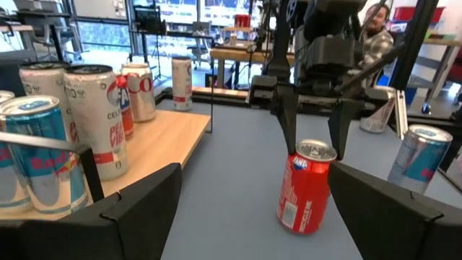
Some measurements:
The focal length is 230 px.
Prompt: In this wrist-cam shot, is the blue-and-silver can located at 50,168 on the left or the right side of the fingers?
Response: left

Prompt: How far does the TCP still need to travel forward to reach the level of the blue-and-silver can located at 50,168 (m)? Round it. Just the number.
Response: 0.12

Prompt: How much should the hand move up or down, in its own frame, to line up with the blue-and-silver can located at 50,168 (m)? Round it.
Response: down 0.06

